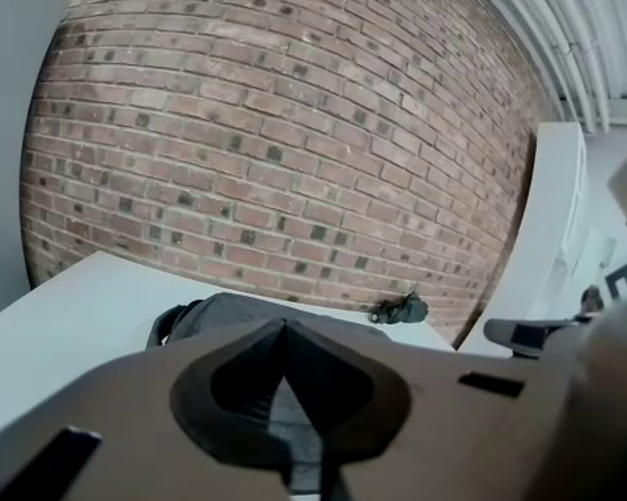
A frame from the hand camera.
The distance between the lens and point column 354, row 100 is 45.3 cm.
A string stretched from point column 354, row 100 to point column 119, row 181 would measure 68.6 cm.
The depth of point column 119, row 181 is 35.1 cm.
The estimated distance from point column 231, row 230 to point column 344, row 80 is 52.4 cm.
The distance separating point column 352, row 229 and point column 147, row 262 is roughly 62.3 cm.
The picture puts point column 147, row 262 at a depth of 45.5 cm.
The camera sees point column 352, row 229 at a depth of 59.9 cm.
